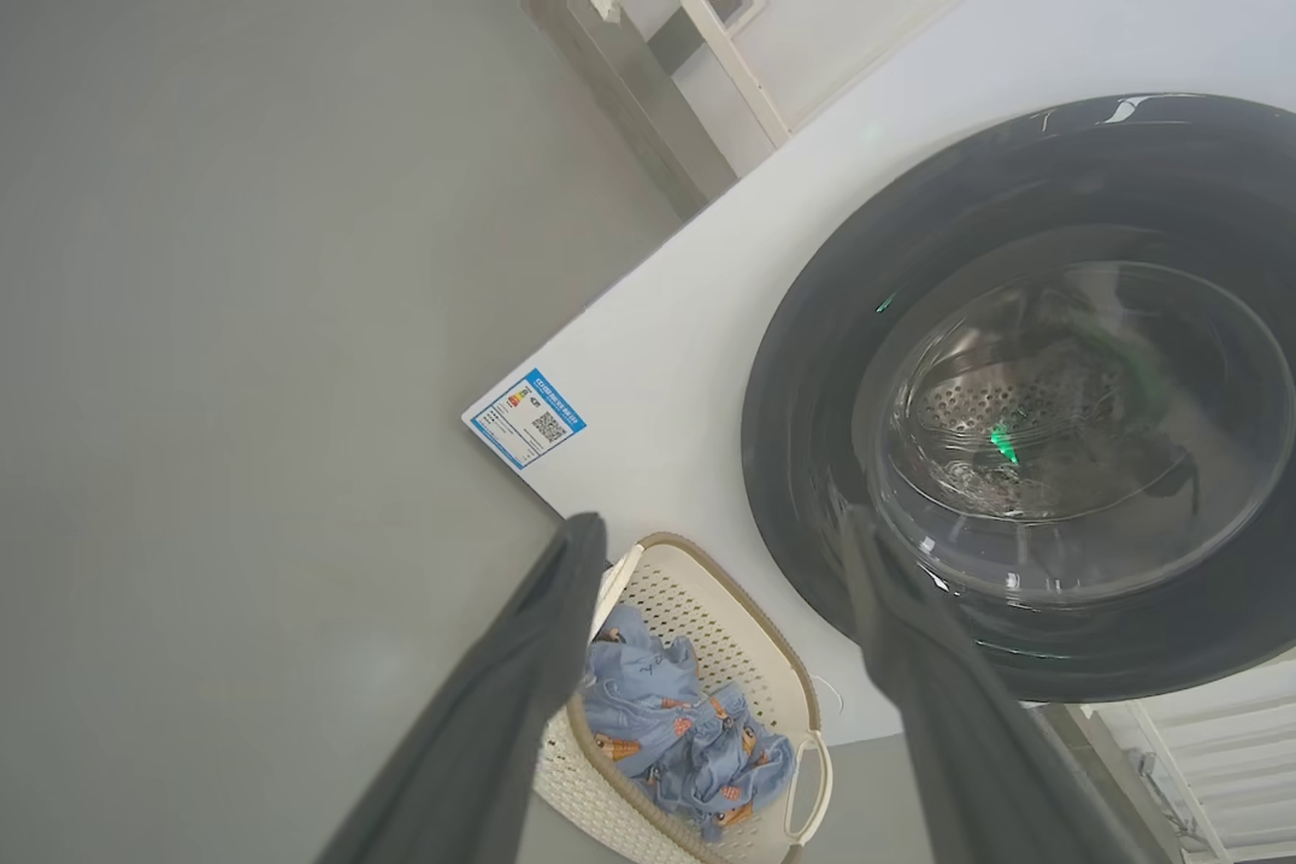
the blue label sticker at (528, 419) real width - 6 cm
